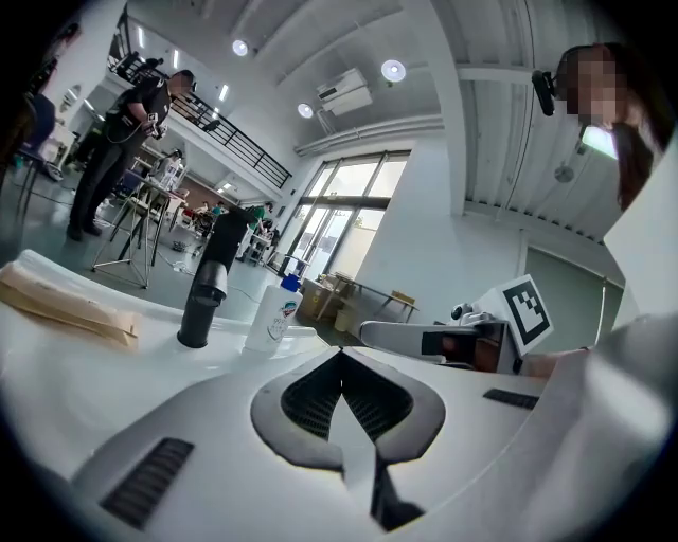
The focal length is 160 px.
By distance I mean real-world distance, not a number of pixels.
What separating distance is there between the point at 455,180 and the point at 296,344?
2291mm

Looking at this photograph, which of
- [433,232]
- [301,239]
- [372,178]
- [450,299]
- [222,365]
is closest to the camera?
[222,365]

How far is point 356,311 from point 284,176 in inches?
221.50

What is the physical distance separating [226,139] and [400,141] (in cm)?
514.5

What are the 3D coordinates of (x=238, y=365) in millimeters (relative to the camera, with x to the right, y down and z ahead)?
(-139, 134, 177)

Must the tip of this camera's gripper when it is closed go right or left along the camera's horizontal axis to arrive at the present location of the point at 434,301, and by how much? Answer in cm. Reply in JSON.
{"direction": "right", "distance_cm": 127.5}

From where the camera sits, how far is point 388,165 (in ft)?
11.868

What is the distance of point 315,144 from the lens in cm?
466.8

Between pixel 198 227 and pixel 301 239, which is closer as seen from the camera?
pixel 198 227

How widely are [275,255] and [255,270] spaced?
61.59 inches

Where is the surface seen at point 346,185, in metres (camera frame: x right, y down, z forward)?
(0.178, -2.283, 4.127)

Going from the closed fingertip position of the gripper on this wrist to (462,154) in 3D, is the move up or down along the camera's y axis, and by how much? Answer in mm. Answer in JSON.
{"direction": "up", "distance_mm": 1222}

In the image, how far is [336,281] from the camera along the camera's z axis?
239.2 cm

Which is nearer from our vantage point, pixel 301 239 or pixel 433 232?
pixel 433 232

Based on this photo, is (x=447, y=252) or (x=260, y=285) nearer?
(x=447, y=252)

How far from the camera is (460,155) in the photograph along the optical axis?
1.214 metres

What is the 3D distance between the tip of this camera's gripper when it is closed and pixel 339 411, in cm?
20.0

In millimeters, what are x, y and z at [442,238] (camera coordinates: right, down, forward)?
(1520, -444, 2140)

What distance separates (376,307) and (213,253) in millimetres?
2287

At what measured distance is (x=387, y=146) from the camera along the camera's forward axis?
3580 mm

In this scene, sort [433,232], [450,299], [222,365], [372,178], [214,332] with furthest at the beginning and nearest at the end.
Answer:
[372,178]
[433,232]
[450,299]
[214,332]
[222,365]

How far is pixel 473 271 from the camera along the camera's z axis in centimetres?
179.6

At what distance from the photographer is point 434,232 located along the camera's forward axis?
7.291 ft

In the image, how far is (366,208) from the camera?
350.5cm

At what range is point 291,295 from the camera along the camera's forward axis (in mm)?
249

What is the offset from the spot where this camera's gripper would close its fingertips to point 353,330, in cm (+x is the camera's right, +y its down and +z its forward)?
(18.4, 88.7, 219.5)

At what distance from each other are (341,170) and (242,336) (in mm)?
5326
